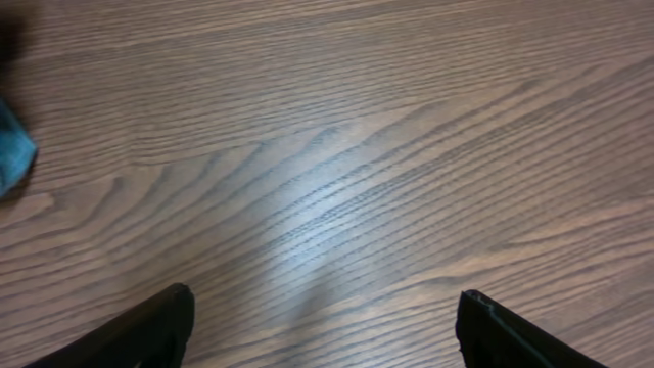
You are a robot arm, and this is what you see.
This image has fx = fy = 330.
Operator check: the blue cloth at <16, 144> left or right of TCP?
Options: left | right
left
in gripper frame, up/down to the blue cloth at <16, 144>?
7 millimetres up
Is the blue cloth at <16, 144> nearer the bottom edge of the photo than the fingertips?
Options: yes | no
no
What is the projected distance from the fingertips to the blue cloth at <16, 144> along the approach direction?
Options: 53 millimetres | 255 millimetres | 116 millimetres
116 millimetres
